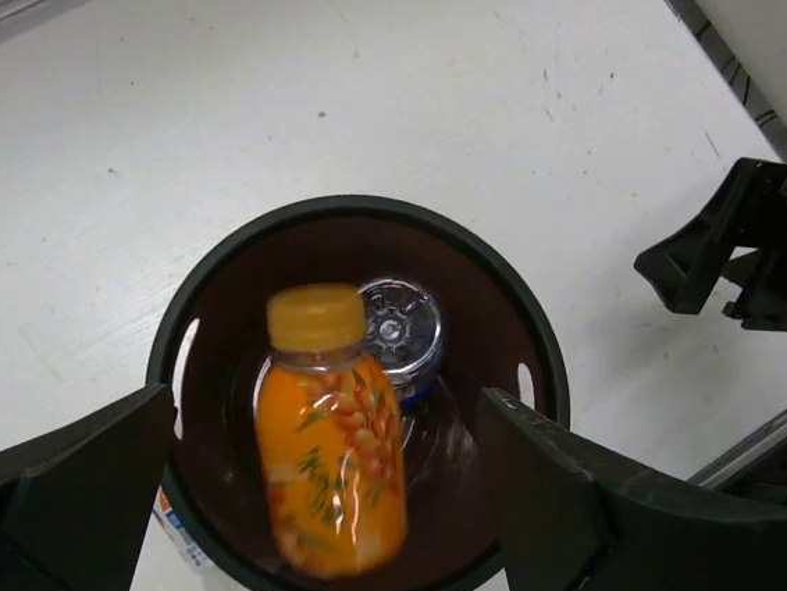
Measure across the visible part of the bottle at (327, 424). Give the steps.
Real size ≈ 13.0 cm
Edge pixels: (318, 286), (338, 576)
Apparent size = √((338 − 318)² + (576 − 286)²) = 291 px
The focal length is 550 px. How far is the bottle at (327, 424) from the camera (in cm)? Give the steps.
Depth = focal length × real size ÷ apparent size = 550 × 13.0 ÷ 291 = 24.6 cm
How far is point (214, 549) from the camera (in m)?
0.235
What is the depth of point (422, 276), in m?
0.292
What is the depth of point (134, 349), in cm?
48.7
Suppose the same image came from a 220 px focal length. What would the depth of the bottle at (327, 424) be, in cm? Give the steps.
Depth = focal length × real size ÷ apparent size = 220 × 13.0 ÷ 291 = 9.8 cm
